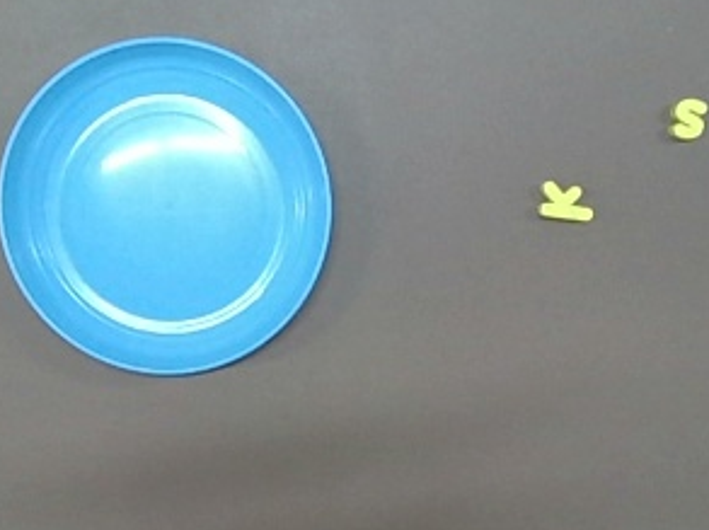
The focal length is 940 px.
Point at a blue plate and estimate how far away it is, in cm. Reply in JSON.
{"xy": [165, 182], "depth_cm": 56.9}
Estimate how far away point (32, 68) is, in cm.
56.3
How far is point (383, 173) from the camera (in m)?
0.582
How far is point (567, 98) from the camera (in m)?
0.579
